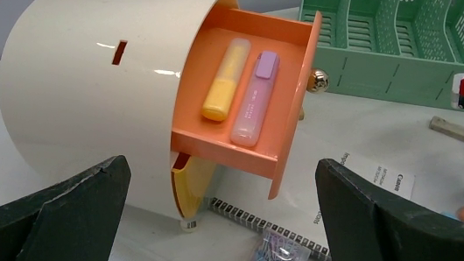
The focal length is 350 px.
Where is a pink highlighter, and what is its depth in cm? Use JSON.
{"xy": [255, 97], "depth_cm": 31.0}
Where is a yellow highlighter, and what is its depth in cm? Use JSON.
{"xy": [224, 81], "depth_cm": 32.0}
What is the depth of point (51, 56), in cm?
27.8
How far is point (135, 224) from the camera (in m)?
0.43
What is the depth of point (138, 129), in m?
0.27
